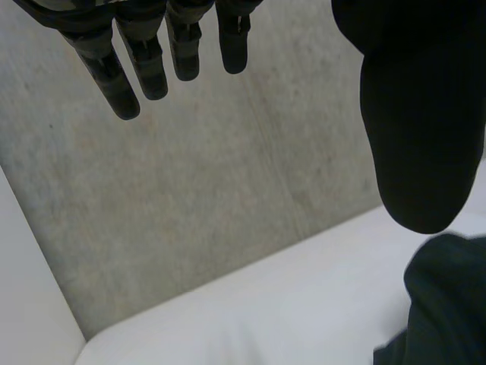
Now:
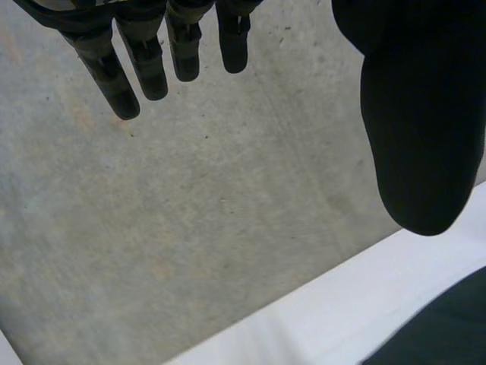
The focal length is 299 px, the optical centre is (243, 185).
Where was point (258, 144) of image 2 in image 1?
[245, 150]
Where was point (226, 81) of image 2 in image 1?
[226, 102]
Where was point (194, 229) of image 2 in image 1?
[193, 207]
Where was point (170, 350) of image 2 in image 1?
[167, 295]
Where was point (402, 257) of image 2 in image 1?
[338, 239]
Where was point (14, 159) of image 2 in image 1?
[69, 144]
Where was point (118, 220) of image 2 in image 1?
[138, 195]
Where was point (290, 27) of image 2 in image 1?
[276, 69]
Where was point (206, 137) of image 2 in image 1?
[208, 142]
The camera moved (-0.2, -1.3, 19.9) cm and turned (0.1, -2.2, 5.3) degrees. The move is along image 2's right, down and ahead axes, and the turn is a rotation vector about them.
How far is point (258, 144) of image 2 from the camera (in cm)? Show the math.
In image 1: (245, 150)
Lens distortion: small
Corrected for the turn = (245, 150) rotated by (-0.1, 2.2, -5.3) degrees = (253, 150)
Disparity in y = 150 − 144 = 6 px, too small to triangulate
Depth by eye ≈ 52.7 cm
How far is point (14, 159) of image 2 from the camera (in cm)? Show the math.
In image 1: (69, 144)
Lens distortion: small
Corrected for the turn = (69, 144) rotated by (-0.1, 2.2, -5.3) degrees = (81, 161)
Disparity in x = 81 − 14 = 67 px
Pixels from centre = 81 − 243 = -162 px
Depth = (focal length × move right − pixels from centre × move ahead) / disparity = (299 × (-0.2) − (-162) × 19.9) / 67 = (-59.8 − (-3223.8)) / 67 = 3164 / 67 = 47.2 cm
